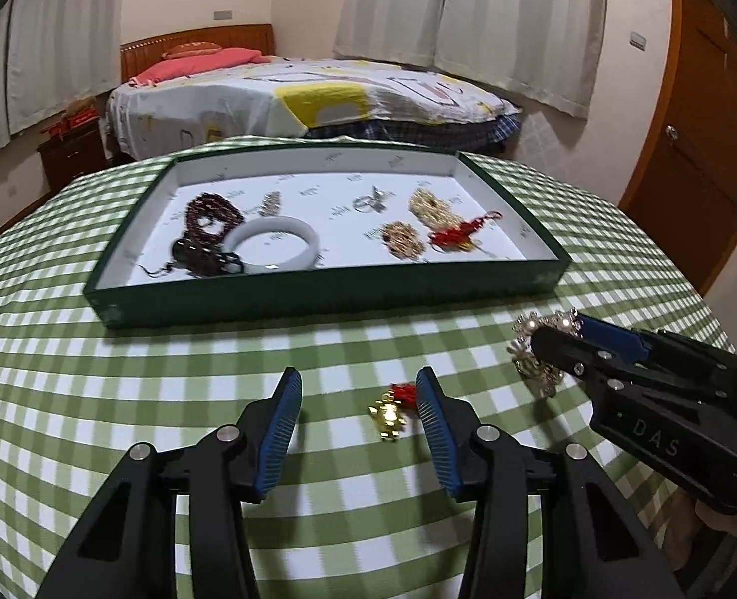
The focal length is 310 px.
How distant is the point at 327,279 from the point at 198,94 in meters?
0.742

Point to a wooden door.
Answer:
(694, 141)

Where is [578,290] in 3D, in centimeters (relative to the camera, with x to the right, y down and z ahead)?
(18.7, -0.8, 22.8)

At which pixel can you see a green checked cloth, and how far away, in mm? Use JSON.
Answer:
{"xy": [110, 401], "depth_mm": 116}

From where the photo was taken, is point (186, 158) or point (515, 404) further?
point (186, 158)

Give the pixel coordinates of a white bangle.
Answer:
(276, 241)

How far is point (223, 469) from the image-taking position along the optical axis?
6.1cm

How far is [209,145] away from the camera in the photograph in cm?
38.3

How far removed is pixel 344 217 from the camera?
253mm

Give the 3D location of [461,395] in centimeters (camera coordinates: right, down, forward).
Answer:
(4.9, 5.0, 15.0)

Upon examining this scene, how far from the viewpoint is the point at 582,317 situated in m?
0.151

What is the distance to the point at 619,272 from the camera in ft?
0.880

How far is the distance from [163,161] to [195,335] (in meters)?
0.336

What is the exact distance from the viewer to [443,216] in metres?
0.253

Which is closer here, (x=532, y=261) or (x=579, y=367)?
(x=579, y=367)

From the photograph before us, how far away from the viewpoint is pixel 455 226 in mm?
251

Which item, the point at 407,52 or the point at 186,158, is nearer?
the point at 186,158

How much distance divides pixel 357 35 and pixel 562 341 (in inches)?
87.82

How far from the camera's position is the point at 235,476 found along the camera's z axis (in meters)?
0.063

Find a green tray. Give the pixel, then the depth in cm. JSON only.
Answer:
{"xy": [310, 303], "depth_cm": 16.8}

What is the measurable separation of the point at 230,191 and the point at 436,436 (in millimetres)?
287
